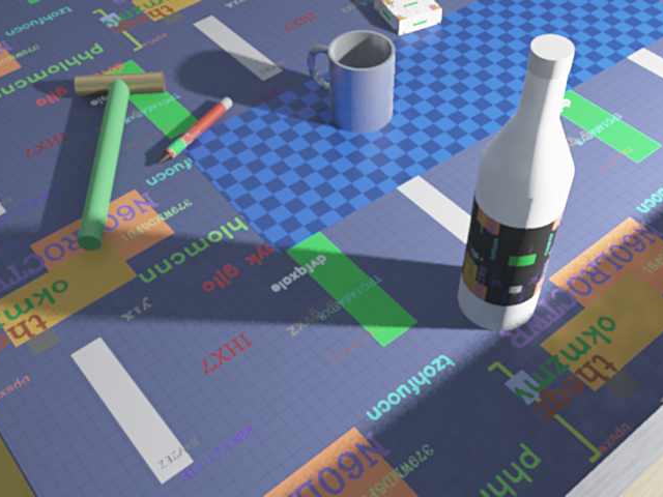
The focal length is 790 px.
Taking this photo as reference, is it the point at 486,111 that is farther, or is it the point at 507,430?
the point at 486,111

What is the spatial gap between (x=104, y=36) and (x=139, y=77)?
0.150 metres

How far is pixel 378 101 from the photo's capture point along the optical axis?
928mm

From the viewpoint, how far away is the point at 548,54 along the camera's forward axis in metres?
0.558

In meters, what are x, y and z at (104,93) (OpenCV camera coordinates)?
(-0.290, -0.197, 1.005)

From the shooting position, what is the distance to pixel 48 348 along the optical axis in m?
0.768

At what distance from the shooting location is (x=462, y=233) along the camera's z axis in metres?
0.850

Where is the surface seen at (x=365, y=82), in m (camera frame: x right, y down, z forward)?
(0.038, -0.189, 0.899)

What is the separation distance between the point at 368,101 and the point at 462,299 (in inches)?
10.98

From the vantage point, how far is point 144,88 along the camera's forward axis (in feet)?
3.285

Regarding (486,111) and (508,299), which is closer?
(508,299)

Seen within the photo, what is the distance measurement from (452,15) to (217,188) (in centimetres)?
45.0

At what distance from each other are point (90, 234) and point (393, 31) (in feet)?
1.688

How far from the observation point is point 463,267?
29.62 inches

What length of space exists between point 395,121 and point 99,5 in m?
0.497

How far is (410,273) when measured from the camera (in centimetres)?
81.6

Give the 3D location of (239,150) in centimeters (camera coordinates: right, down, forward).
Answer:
(-11.0, -11.7, 94.3)

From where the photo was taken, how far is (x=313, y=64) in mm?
965

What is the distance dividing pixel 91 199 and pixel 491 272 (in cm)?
44.1

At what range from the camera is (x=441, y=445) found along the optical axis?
0.692 metres
